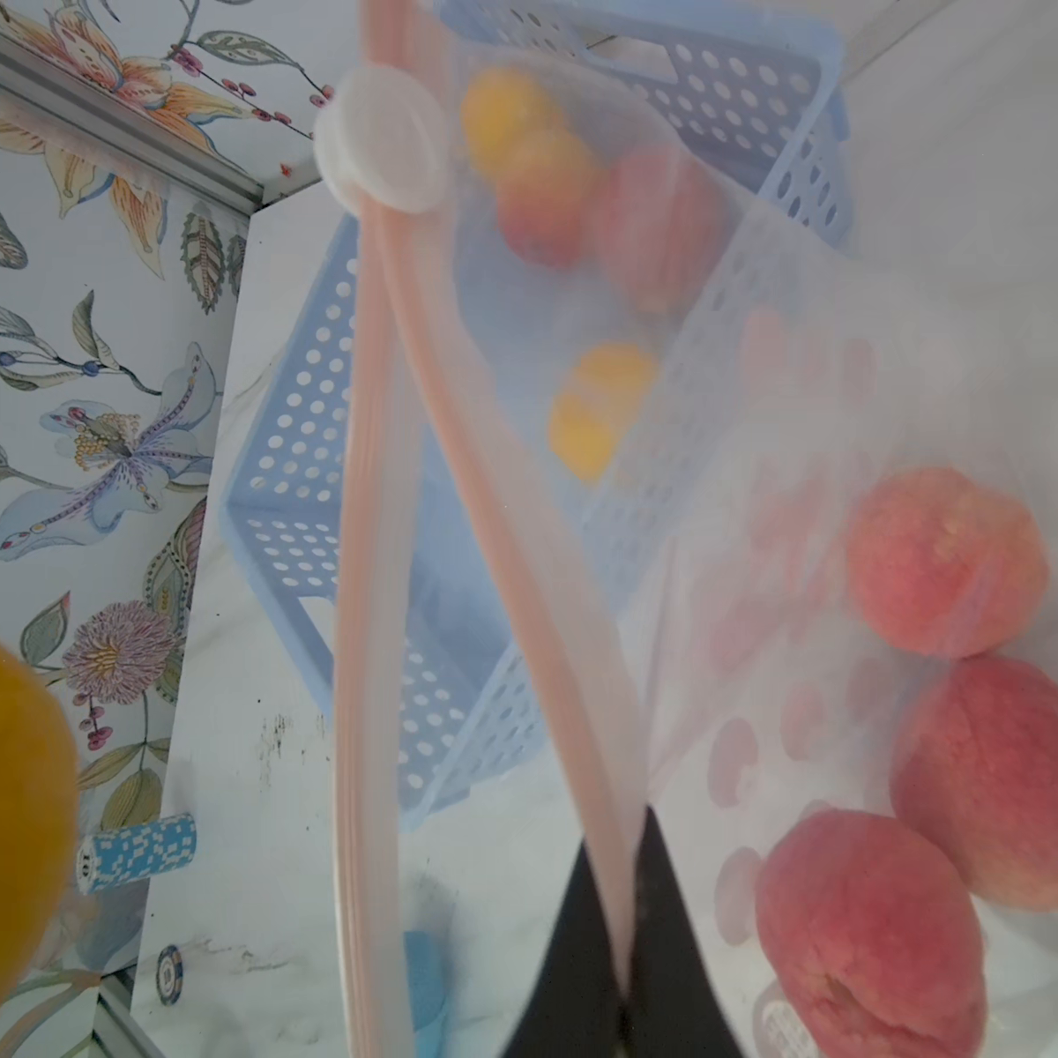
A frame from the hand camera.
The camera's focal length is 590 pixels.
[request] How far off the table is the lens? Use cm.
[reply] Approx. 26.4 centimeters
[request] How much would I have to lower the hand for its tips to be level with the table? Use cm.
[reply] Approx. 17.7 centimeters
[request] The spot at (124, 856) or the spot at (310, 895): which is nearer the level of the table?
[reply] The spot at (310, 895)
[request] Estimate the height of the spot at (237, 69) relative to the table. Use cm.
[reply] Approx. 7.0 centimeters
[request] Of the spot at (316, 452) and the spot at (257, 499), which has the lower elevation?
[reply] The spot at (316, 452)
